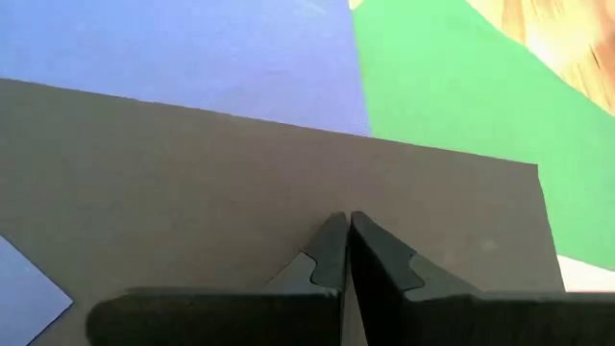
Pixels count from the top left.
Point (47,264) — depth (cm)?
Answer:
It's about 8.9 centimeters away.
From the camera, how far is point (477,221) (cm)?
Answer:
Close to 12.6 centimeters.
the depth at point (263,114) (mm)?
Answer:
118 millimeters or so.
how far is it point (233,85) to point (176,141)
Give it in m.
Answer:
Straight line: 0.031 meters.
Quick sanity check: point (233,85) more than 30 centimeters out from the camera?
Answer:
no
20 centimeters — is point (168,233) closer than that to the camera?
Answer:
yes
